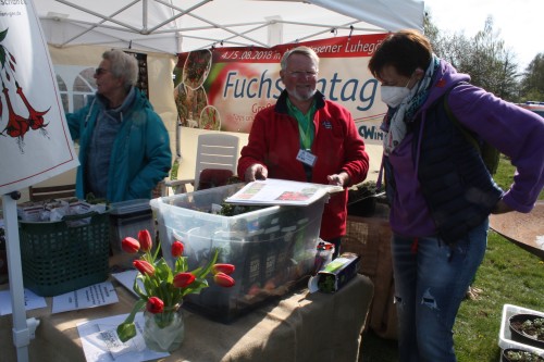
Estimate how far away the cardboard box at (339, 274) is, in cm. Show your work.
Endpoints: (318, 290), (359, 256)
Real size ≈ 20.2 cm
Size in pixels = √((359 - 318)² + (290 - 256)²) = 53 px
Focal length ≈ 430 px
Depth = focal length × real size / size in pixels = 430 × 20.2 / 53 = 163.9 cm
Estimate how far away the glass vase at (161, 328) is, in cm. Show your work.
Endpoints: (168, 311), (168, 352)
Real size ≈ 10.8 cm
Size in pixels = 352 - 311 = 41 px
Depth = focal length × real size / size in pixels = 430 × 10.8 / 41 = 113.3 cm
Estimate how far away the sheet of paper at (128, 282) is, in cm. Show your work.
Endpoints: (112, 273), (137, 296)
Real size ≈ 12.5 cm
Size in pixels = √((137 - 112)² + (296 - 273)²) = 34 px
Depth = focal length × real size / size in pixels = 430 × 12.5 / 34 = 158.1 cm
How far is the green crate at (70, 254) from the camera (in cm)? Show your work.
Endpoints: (20, 253), (110, 253)
Real size ≈ 30.3 cm
Size in pixels = 110 - 20 = 90 px
Depth = focal length × real size / size in pixels = 430 × 30.3 / 90 = 144.8 cm
